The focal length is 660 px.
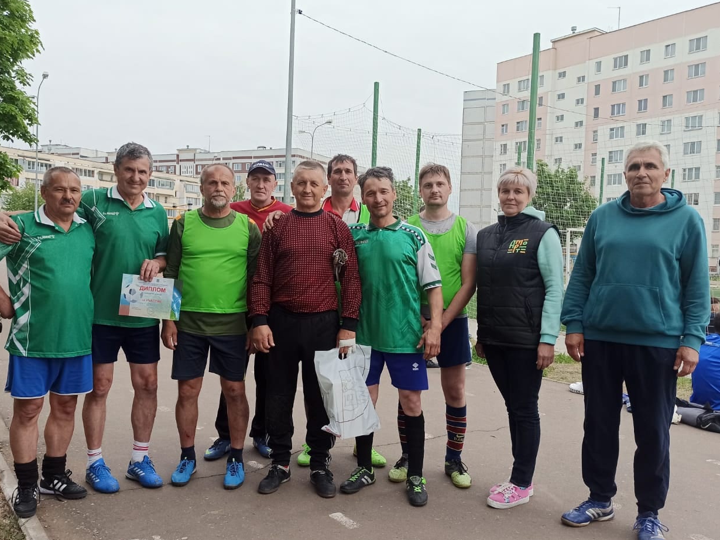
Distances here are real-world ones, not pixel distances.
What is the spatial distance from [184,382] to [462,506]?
1.88m

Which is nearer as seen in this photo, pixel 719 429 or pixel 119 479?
pixel 119 479

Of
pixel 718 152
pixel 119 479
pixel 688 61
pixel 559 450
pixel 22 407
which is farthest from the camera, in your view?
pixel 688 61

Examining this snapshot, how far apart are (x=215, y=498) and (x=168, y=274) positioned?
1414 mm

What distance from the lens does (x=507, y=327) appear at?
3.97 m

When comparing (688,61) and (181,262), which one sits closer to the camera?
(181,262)

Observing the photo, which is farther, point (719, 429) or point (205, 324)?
point (719, 429)

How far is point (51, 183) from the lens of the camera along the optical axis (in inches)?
145

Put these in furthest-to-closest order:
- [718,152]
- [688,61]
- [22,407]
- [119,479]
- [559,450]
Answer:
1. [688,61]
2. [718,152]
3. [559,450]
4. [119,479]
5. [22,407]

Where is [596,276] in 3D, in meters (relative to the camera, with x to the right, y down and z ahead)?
(1.34, 0.04, 3.81)

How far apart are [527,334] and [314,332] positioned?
1.26 m

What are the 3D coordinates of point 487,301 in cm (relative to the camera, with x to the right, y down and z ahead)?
(78, 19, 405)

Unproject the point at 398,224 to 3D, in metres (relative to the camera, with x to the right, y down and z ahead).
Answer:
(0.24, -0.28, 4.13)

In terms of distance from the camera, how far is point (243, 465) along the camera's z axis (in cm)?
447

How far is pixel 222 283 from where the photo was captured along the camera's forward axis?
409 centimetres

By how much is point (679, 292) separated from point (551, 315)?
67cm

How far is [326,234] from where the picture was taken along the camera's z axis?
400 cm

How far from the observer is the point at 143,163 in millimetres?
4065

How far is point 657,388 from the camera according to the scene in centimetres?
359

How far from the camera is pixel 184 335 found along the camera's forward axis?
4099 mm

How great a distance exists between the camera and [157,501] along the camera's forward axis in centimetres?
390

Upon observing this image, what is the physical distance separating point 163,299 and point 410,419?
1.69 m

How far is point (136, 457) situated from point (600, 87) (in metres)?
59.7
